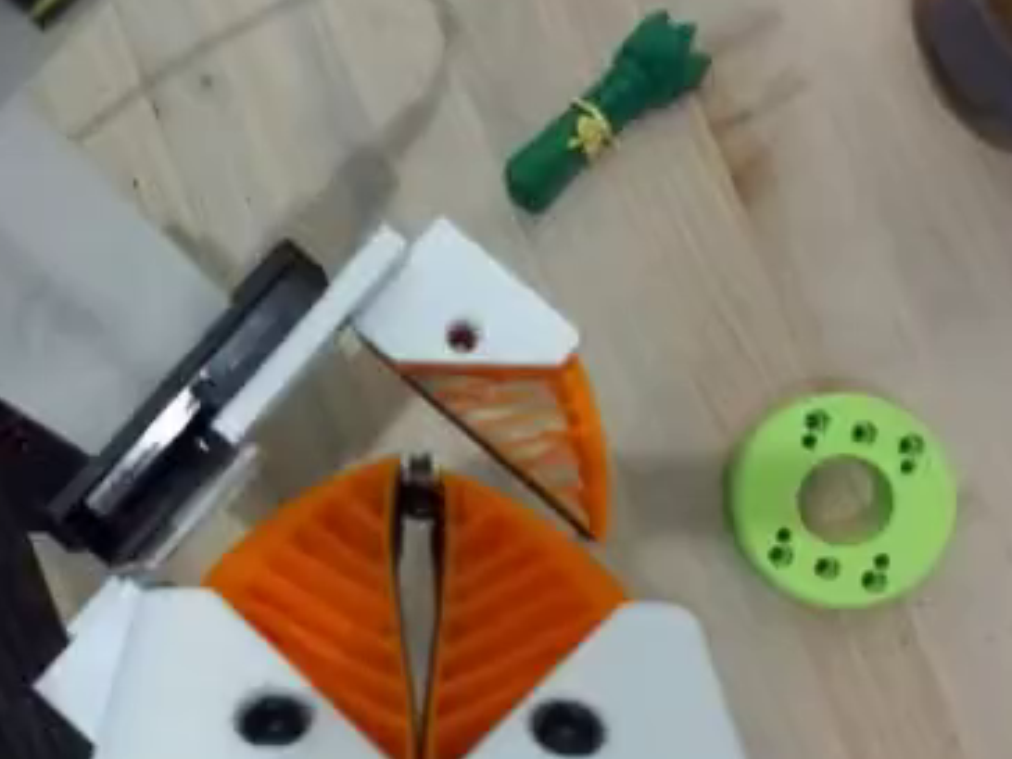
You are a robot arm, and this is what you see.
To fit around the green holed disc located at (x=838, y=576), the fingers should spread 8.9 centimeters.
